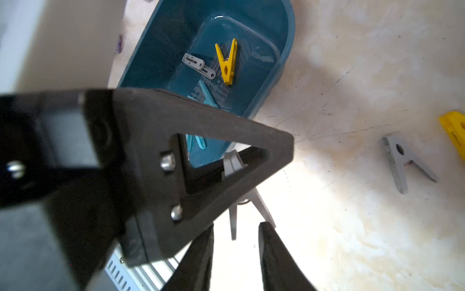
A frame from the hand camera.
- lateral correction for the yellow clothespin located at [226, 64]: left
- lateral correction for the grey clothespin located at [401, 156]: right
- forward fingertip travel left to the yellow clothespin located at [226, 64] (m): 0.17
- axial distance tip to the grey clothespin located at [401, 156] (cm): 8
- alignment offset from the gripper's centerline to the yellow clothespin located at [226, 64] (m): 0.01 to the left and 0.08 up
